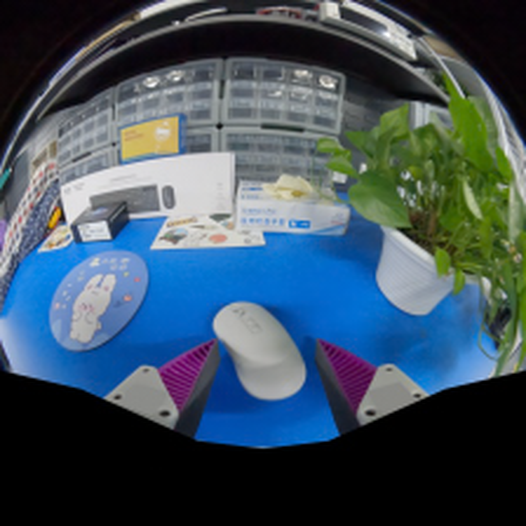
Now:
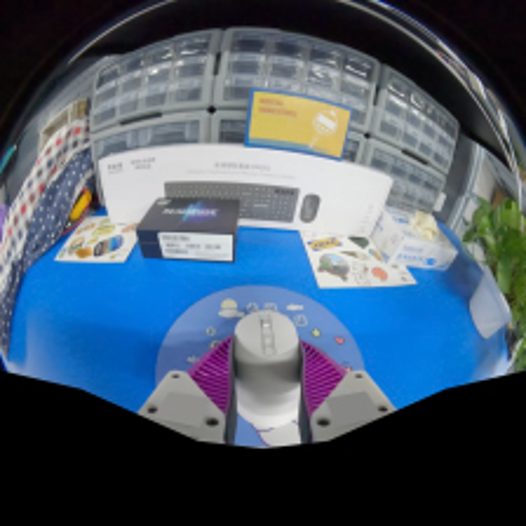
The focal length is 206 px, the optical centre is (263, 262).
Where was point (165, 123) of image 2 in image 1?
[93, 158]
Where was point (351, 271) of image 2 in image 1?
[186, 238]
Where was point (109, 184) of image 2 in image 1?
[65, 201]
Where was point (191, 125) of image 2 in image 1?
[105, 157]
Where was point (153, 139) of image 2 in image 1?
[88, 170]
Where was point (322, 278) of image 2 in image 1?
[158, 243]
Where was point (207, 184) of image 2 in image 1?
[108, 193]
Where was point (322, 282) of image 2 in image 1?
[154, 246]
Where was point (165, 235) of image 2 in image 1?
[81, 227]
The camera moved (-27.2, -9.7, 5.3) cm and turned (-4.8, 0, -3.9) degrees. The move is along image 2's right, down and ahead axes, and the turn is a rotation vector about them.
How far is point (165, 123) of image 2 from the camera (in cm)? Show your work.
Match in image 1: (93, 158)
Lens distortion: too large to triangulate
Depth ≈ 26.8 cm
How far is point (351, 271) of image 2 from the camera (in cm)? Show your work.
Match in image 1: (186, 238)
Lens distortion: too large to triangulate
Depth ≈ 30.1 cm
